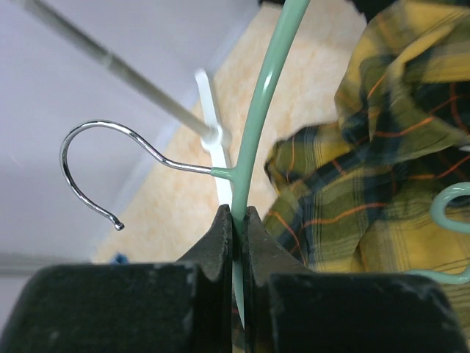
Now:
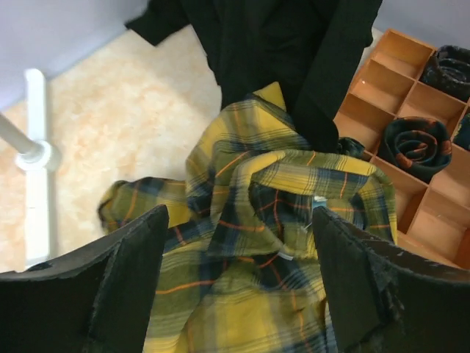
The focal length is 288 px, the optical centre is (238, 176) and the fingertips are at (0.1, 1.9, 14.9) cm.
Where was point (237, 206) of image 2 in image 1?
[392, 108]
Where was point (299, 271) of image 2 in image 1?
out of view
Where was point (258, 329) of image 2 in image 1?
[451, 251]
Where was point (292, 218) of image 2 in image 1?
out of view
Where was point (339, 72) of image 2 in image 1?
out of view
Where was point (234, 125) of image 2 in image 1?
[383, 39]
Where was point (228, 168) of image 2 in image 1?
[380, 83]
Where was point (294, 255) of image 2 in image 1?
out of view
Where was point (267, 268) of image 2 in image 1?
[451, 177]
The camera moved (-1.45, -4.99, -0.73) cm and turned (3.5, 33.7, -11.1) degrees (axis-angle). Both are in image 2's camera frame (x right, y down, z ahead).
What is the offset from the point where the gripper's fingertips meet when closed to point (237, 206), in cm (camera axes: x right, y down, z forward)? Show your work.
In image 1: (392, 108)
Lens distortion: small
Corrected for the turn = (392, 108) rotated by (-3.5, -33.7, 11.1) degrees = (217, 145)
Disparity in y = 145 - 206 = -61 px
Pixels from centre = 145 - 176 = -31 px
Depth = (focal length · move down - pixels from centre · move ahead) / disparity = (288 · (-4.99) - (-31) · (-0.73)) / (-61) = (-1437.12 - 22.63) / (-61) = -1459.75 / (-61) = 23.9 cm
Right of the camera = (x - centre x) · depth / focal length = (237 - 238) · 23.9 / 288 = -0.1 cm
Down from the camera = (y - centre y) · depth / focal length = (206 - 176) · 23.9 / 288 = 2.5 cm
From the fingertips = (right, down, depth) - fingertips = (-0.1, 2.5, 23.9) - (0.1, 1.9, 14.9) = (-0.2, 0.6, 9.0) cm
Between the fingers? no
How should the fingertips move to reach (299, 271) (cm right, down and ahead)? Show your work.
In image 1: out of view, so can't triangulate
Estimated depth ≈ 26.0 cm
Right of the camera = (x - centre x) · depth / focal length = (299 - 238) · 26.0 / 288 = 5.5 cm
Down from the camera = (y - centre y) · depth / focal length = (271 - 176) · 26.0 / 288 = 8.6 cm
From the fingertips = (right, down, depth) - fingertips = (5.5, 8.6, 26.0) - (0.1, 1.9, 14.9) = (5.4, 6.7, 11.1) cm
Between the fingers? no
